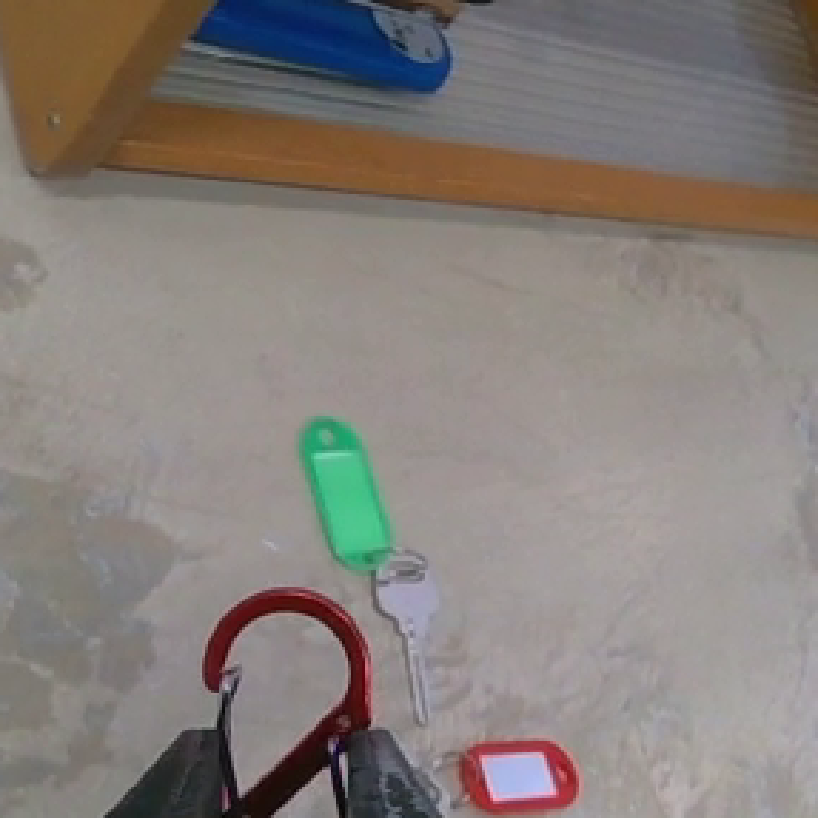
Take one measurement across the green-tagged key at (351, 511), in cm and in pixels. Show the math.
Physical size ~ 4.8 cm
Opposite edges: (320, 420), (371, 568)
Apparent size = sqrt((371 - 320)**2 + (568 - 420)**2) = 157 px
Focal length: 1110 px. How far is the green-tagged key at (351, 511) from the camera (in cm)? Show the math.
Distance from the camera = focal length * physical size / apparent size = 1110 * 4.8 / 157 = 33.9 cm
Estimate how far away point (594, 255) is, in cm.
44.4
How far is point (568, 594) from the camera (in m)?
0.38
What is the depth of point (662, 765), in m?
0.39
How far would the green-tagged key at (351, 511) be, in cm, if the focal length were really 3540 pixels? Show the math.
Distance from the camera = focal length * physical size / apparent size = 3540 * 4.8 / 157 = 108.2 cm
